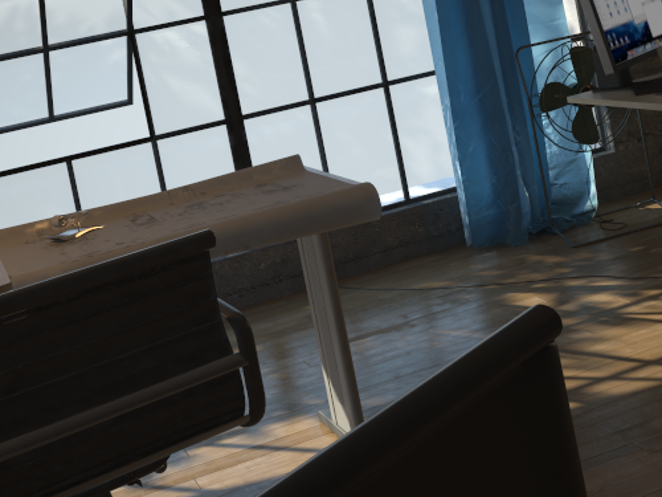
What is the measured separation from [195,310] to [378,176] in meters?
12.6

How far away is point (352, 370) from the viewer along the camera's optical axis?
3175mm

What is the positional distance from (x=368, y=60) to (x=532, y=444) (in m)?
14.8

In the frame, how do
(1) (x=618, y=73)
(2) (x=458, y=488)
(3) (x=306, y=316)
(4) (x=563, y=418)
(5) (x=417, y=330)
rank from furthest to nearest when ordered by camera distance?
(3) (x=306, y=316), (5) (x=417, y=330), (1) (x=618, y=73), (4) (x=563, y=418), (2) (x=458, y=488)

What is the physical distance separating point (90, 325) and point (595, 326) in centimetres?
215

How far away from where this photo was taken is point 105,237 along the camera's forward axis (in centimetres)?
285

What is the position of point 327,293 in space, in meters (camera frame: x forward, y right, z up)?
(3.13, -0.01, -0.11)

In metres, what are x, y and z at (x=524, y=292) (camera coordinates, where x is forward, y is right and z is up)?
(4.28, 0.69, -0.15)

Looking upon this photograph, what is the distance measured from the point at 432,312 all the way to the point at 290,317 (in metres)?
0.58

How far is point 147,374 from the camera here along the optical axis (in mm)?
2115

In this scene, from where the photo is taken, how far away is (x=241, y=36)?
16.4m

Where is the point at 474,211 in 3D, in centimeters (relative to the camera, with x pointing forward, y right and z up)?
(488, 59, 16)

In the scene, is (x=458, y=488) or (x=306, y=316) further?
(x=306, y=316)

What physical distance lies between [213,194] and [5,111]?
15.2m

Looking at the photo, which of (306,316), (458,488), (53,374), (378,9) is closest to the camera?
(458,488)

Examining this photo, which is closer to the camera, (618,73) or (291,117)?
(618,73)

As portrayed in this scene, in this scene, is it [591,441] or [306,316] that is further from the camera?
[306,316]

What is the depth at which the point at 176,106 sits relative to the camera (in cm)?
1647

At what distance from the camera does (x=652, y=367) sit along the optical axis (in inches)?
134

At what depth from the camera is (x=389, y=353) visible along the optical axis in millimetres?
3936

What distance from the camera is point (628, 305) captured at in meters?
3.94

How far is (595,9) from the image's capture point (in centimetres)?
331

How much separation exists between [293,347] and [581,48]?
1719mm
